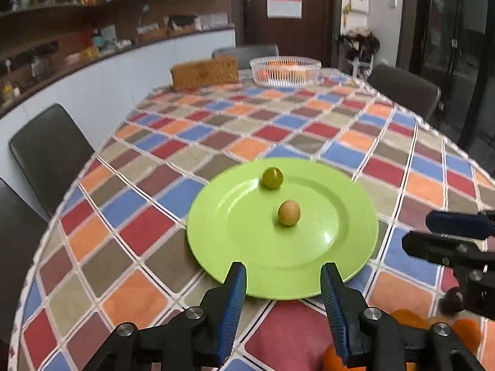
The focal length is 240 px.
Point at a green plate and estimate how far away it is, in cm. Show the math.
Position in the image: (232, 223)
Edges: (187, 229), (377, 229)
Span in the image = 377 - 187 = 190 px
True span ~ 21.3 cm
Depth = focal length * true span / span in the image = 240 * 21.3 / 190 = 26.9 cm
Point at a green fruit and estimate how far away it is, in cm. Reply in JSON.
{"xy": [271, 176], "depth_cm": 31.1}
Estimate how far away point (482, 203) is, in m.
0.32
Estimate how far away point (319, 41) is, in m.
1.97
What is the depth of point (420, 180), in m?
0.36
